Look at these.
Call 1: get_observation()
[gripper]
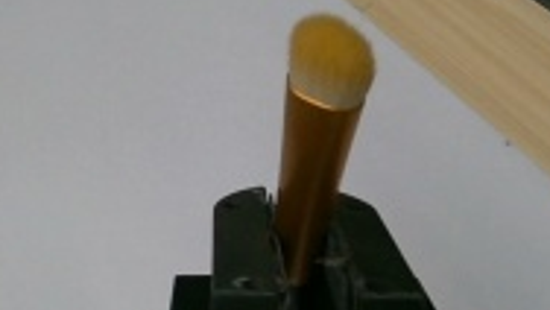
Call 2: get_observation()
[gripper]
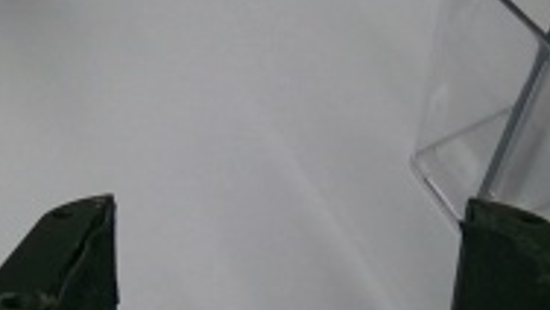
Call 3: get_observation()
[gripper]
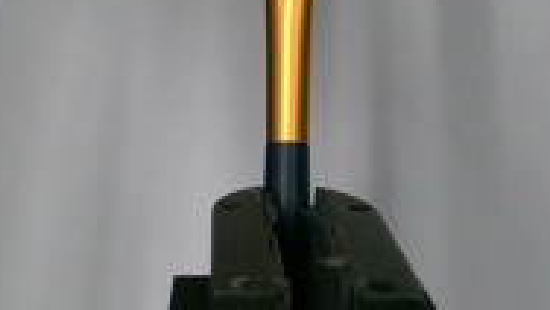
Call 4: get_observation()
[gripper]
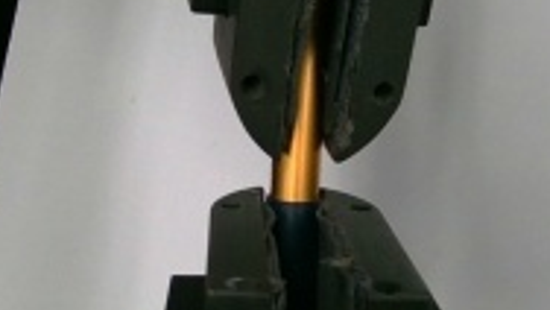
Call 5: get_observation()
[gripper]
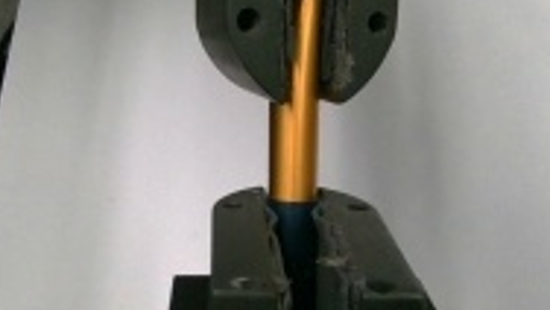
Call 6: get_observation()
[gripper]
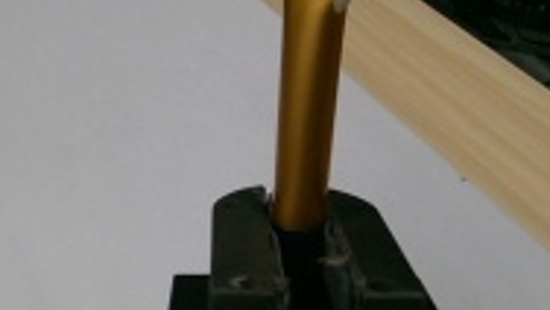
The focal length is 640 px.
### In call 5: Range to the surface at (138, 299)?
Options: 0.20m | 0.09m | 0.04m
0.20m

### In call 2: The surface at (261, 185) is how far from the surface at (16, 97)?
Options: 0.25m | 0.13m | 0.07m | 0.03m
0.13m

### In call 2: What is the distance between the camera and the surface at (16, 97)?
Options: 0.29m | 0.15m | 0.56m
0.29m

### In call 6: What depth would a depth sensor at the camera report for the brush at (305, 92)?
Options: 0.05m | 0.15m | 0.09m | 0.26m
0.09m

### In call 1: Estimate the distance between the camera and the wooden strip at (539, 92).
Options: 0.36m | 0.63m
0.36m

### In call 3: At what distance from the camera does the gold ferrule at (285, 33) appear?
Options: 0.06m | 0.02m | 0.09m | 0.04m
0.09m

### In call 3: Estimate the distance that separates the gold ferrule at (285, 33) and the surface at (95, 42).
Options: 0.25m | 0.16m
0.16m

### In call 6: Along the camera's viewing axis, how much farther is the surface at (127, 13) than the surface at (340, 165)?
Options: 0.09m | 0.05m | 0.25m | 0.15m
0.09m

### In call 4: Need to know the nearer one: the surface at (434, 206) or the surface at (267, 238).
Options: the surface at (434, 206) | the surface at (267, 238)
the surface at (267, 238)

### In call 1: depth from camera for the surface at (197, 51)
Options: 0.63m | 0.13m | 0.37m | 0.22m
0.37m

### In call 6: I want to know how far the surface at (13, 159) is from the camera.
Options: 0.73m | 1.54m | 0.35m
0.35m

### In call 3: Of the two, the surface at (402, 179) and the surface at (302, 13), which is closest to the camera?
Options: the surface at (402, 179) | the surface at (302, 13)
the surface at (302, 13)

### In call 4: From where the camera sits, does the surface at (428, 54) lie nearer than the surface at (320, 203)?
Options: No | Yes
No

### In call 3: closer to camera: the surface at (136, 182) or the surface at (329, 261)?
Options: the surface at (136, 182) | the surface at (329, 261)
the surface at (329, 261)

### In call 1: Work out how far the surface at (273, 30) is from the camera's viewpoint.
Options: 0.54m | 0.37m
0.37m

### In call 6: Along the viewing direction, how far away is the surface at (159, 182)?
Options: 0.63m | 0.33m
0.33m

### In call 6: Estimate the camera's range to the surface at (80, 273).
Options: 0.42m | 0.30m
0.30m

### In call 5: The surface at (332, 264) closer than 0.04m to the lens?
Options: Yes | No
No

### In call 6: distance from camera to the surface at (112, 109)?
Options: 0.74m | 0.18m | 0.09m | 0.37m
0.37m

